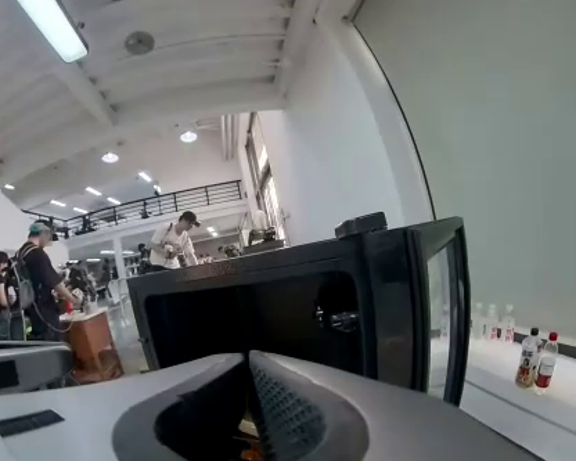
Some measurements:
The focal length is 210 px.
Q: What distance separates the surface at <370, 147> from the surface at <333, 134>?
1: 0.1 metres 2: 0.5 metres 3: 0.3 metres
A: 2
Q: How far off is the surface at <61, 140> from whoever took this picture?
1: 0.8 metres 2: 1.6 metres
A: 2
Q: The surface at <367, 85> — depth?
1: 2.1 metres 2: 1.3 metres
A: 2
Q: Please tell me the depth of the surface at <333, 134> as seen from the camera.
1: 6.4 metres 2: 1.9 metres 3: 3.5 metres
A: 2
Q: If I'm looking through this camera, how far away is the surface at <302, 87>?
1: 0.2 metres 2: 0.4 metres 3: 2.1 metres 4: 1.0 metres
A: 3
